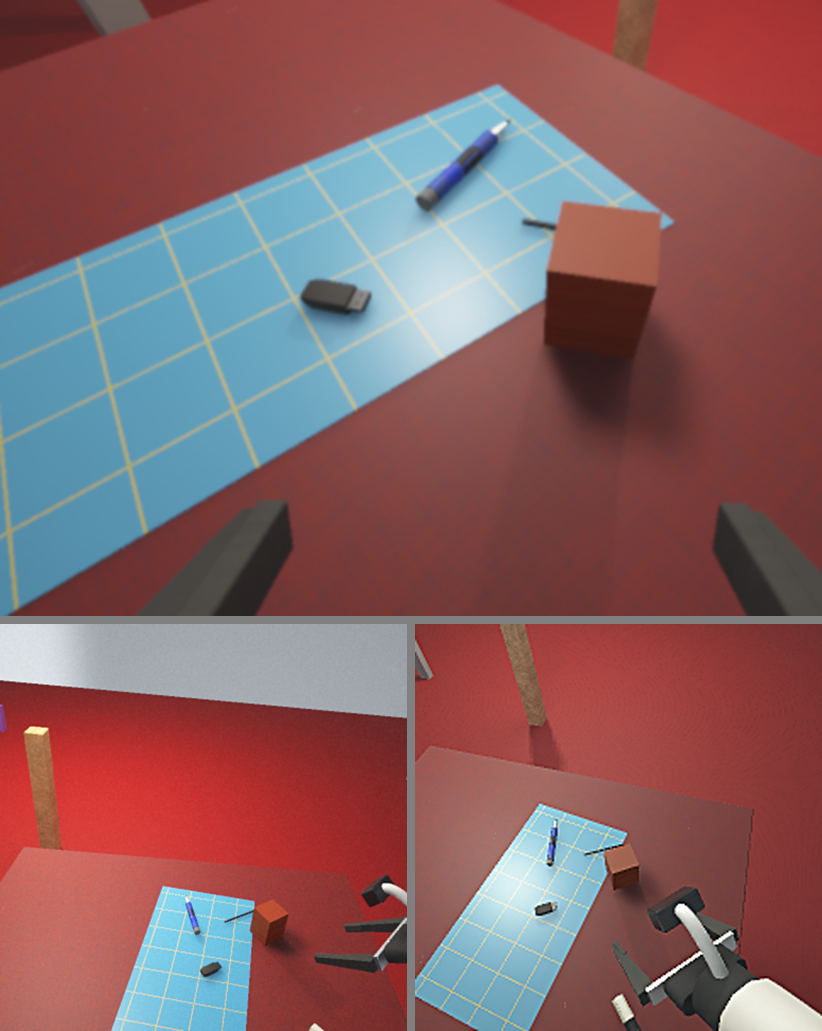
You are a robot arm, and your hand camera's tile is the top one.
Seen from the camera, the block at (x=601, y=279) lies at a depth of 215 mm.
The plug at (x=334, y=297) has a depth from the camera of 309 mm.
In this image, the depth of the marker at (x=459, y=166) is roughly 355 mm.
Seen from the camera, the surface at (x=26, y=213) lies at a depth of 423 mm.
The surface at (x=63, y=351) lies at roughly 334 mm from the camera.
